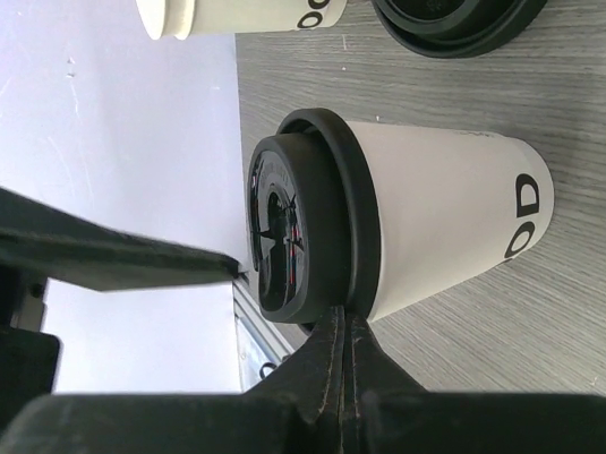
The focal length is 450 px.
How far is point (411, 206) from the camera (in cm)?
14.7
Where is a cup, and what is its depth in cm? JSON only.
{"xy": [372, 215], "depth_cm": 13.8}
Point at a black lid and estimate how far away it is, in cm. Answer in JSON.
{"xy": [440, 28], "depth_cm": 19.0}
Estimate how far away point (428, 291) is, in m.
0.169
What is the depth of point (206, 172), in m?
0.615
